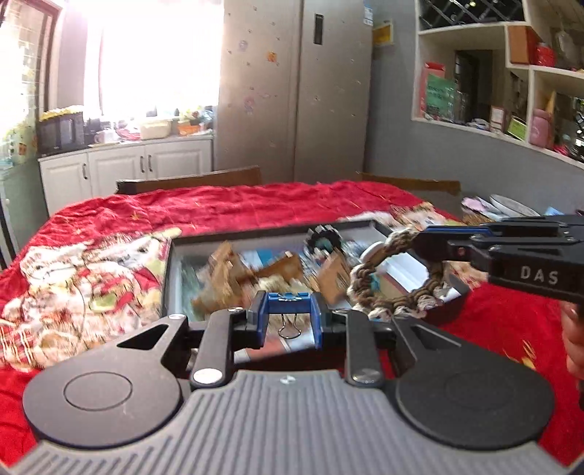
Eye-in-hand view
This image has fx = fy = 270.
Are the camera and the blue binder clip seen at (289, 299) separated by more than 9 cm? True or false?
true
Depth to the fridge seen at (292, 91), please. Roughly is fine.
about 136 cm
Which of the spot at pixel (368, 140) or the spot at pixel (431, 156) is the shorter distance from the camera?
the spot at pixel (431, 156)
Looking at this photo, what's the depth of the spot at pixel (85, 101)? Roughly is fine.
about 152 cm
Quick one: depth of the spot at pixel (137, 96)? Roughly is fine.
about 175 cm
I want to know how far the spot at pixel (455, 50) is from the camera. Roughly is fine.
about 110 cm
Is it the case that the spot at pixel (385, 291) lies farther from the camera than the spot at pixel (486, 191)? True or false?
false
